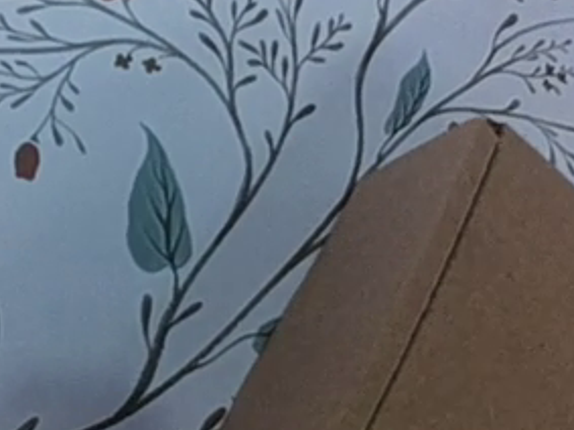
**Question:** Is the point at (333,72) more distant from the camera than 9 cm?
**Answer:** Yes.

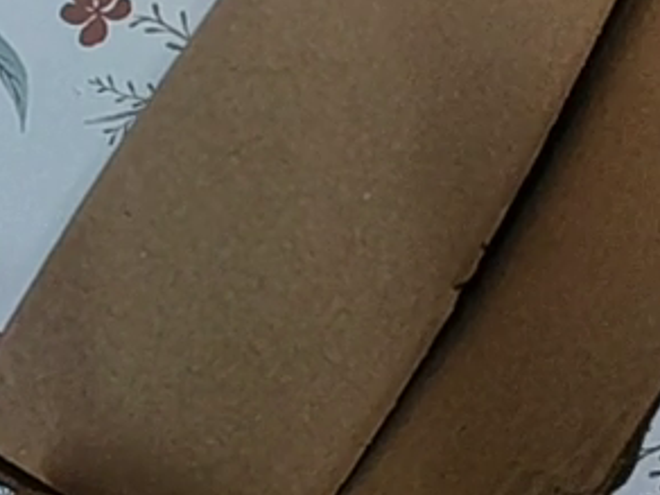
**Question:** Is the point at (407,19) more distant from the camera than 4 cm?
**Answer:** Yes.

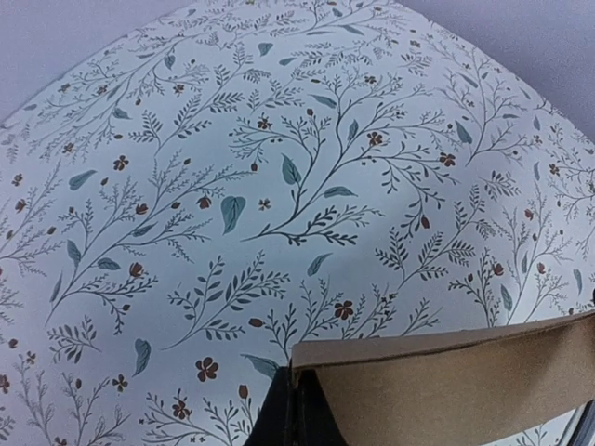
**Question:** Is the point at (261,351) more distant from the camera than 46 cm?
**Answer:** No.

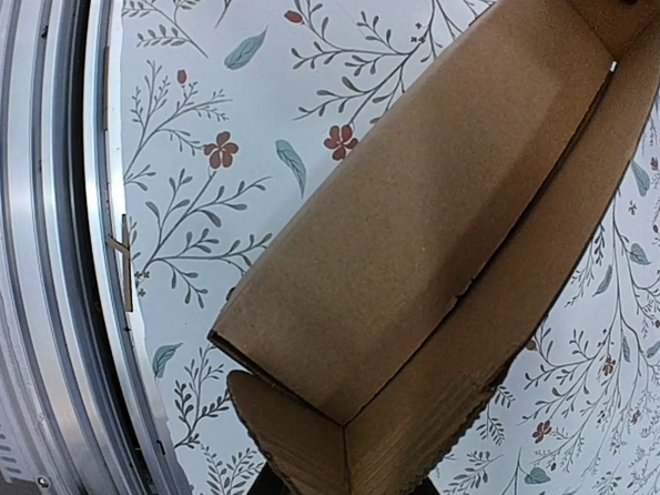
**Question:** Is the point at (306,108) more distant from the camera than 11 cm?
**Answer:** Yes.

